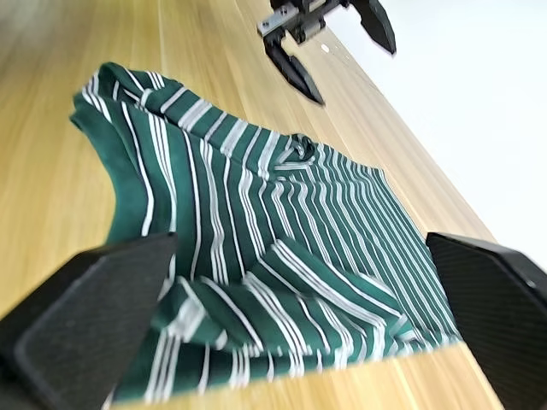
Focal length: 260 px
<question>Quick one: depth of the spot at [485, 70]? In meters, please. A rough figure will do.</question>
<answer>0.63 meters</answer>
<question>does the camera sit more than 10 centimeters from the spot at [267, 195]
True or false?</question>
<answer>True</answer>
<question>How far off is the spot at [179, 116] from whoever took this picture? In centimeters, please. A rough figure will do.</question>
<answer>22 centimeters</answer>
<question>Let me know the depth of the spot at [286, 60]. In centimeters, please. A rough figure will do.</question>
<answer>25 centimeters</answer>
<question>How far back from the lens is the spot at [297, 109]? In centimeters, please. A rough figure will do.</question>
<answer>38 centimeters</answer>
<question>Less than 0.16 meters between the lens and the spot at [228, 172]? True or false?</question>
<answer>False</answer>
